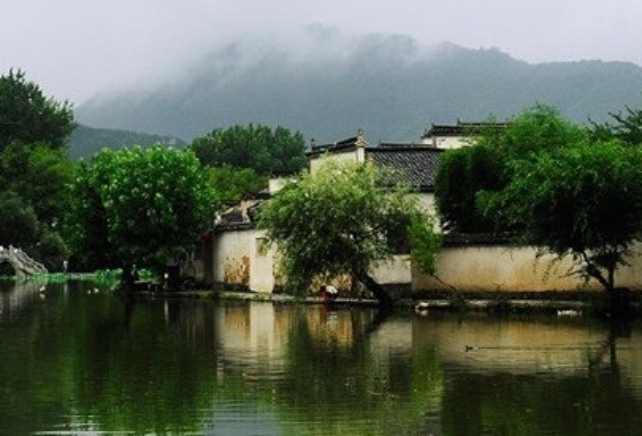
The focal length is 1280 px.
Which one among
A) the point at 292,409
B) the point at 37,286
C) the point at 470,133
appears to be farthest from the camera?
the point at 37,286

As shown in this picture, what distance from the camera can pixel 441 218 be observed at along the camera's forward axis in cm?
4177

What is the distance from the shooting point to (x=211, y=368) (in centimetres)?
2084

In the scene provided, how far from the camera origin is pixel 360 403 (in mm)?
15928

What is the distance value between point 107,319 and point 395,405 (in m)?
21.7

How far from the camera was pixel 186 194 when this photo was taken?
52.9m

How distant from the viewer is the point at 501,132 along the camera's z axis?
4148cm

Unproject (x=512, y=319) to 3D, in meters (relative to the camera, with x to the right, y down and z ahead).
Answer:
(4.91, 2.60, 32.78)

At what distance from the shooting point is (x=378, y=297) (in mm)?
39927

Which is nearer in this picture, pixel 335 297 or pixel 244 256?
pixel 335 297

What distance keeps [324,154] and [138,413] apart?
116 feet

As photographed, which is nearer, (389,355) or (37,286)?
(389,355)

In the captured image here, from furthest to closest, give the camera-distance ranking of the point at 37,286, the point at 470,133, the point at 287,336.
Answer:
1. the point at 37,286
2. the point at 470,133
3. the point at 287,336

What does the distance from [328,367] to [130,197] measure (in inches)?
1275

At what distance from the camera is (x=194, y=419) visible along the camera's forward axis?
1467 cm

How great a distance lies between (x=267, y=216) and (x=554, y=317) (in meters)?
10.5

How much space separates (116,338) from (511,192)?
37.4ft

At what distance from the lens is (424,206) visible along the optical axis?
43012 mm

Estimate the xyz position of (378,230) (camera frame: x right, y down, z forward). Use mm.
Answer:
(1734, 384, 38809)

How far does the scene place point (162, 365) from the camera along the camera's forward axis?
21585 millimetres

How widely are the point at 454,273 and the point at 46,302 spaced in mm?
16200

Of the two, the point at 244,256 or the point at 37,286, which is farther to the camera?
the point at 37,286

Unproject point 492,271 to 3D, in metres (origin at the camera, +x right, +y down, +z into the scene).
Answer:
(5.05, 1.59, 37.72)
